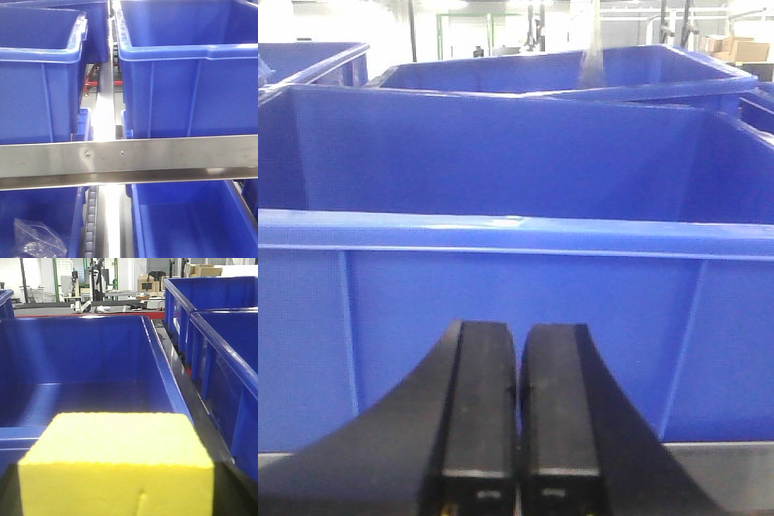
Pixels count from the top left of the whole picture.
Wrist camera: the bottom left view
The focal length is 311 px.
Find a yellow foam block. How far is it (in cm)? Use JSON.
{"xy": [116, 441], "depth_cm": 8.2}
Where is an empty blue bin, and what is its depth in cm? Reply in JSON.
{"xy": [74, 393], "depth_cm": 77.7}
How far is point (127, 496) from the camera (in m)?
0.075
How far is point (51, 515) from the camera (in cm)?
7.7
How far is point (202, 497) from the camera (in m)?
0.078
